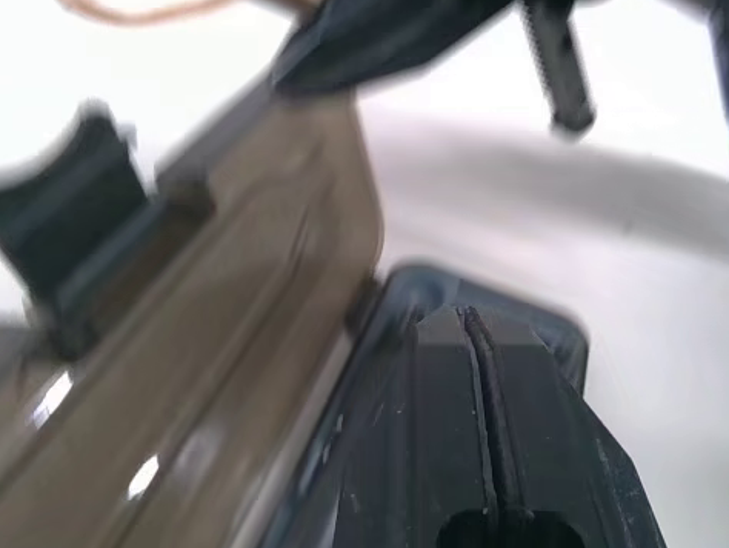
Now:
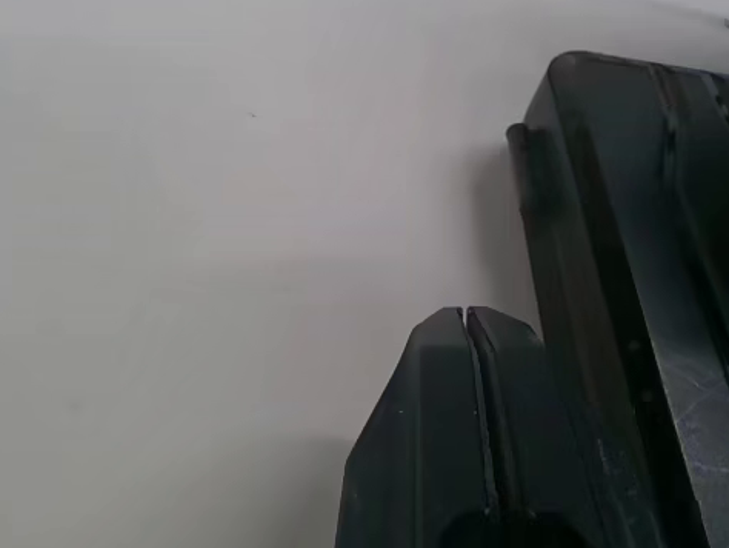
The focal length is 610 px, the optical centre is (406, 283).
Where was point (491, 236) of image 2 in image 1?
[344, 352]
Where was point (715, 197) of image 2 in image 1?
hidden
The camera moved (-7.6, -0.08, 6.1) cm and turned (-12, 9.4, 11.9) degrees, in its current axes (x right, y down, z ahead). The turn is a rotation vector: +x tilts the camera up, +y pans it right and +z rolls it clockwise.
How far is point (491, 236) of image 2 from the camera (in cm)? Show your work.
In image 1: (344, 352)
Lens distortion: small
Corrected for the turn = (344, 352) rotated by (12, -9.4, -11.9) degrees = (244, 247)
Parallax in x = 244 − 491 = -247 px
Pixels from centre = 244 − 406 = -162 px
Depth = (focal length × move right − pixels from centre × move ahead) / parallax = (610 × (-7.6) − (-162) × 6.1) / (-247) = (-4636 − (-988.2)) / (-247) = -3647.8 / (-247) = 14.8 cm
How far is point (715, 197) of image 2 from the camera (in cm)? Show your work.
In image 1: hidden, so can't triangulate
Depth ≈ 13.4 cm
